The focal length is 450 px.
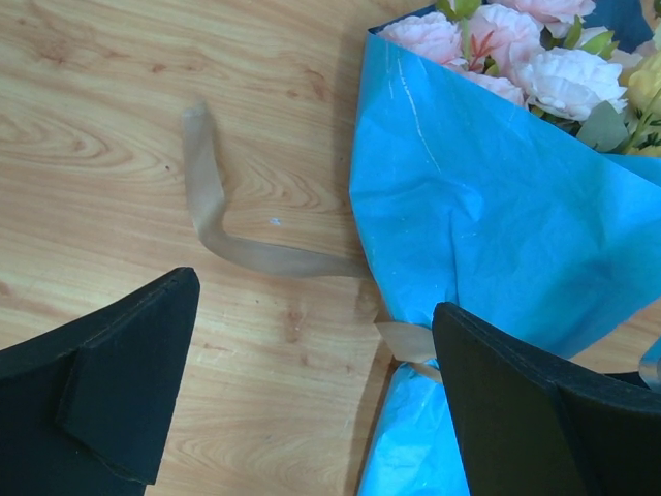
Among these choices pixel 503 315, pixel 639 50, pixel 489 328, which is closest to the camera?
pixel 489 328

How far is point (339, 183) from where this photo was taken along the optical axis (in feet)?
1.125

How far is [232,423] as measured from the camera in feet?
1.126

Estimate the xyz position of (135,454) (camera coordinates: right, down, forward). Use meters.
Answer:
(-0.046, 0.049, 0.102)

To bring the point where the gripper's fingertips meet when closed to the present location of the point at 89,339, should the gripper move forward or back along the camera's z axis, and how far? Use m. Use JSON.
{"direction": "back", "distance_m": 0.059}

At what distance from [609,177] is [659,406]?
190 mm

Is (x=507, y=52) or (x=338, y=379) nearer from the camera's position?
(x=507, y=52)

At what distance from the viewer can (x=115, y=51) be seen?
0.303m

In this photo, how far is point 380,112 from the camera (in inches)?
11.44

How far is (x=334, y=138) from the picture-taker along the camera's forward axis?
33.9cm

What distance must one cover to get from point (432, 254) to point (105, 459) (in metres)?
0.253

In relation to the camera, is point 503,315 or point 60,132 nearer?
point 503,315

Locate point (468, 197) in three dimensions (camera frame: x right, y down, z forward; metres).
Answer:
(0.090, -0.033, 0.296)

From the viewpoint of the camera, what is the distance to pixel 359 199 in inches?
12.41

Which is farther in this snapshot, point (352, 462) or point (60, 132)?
point (352, 462)

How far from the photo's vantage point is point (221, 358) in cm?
33.7

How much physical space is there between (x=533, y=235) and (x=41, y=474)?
0.255 m

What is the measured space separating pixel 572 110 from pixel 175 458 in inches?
14.45

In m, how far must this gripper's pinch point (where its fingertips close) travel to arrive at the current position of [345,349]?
0.217

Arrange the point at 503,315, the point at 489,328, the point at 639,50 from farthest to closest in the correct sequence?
the point at 639,50 > the point at 503,315 > the point at 489,328

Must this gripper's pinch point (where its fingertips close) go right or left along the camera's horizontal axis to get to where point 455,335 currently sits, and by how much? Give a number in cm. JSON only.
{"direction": "right", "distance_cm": 4.3}

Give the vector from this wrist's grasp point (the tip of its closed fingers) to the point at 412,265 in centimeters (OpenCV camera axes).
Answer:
(6.3, -0.9, 15.7)

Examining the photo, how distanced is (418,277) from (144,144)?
0.214 m

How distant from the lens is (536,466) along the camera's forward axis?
3.18 inches

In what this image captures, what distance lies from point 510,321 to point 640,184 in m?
0.104

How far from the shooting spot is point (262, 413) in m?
0.347

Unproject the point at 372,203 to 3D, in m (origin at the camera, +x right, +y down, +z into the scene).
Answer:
(0.029, -0.031, 0.313)
